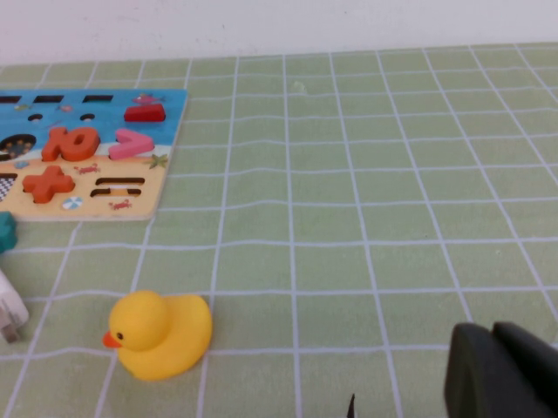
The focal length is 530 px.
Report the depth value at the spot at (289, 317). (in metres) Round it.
0.30 metres
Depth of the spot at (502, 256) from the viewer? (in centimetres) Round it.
33 centimetres
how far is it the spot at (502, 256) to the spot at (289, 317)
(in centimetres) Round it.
14 centimetres
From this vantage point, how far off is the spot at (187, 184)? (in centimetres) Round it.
39 centimetres
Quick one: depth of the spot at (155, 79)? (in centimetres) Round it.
52 centimetres
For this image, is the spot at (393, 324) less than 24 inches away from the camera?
yes
